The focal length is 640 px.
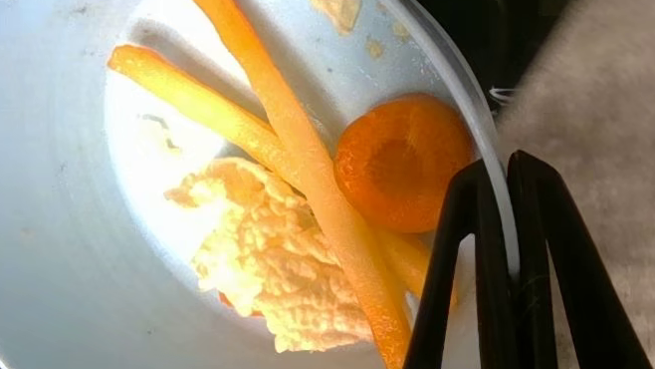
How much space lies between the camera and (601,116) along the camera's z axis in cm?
64.6

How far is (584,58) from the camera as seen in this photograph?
25.31 inches

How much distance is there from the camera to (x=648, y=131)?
2.088 ft

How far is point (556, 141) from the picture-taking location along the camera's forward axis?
2.182 feet

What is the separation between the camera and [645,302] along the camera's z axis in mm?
690

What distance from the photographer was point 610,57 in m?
0.638
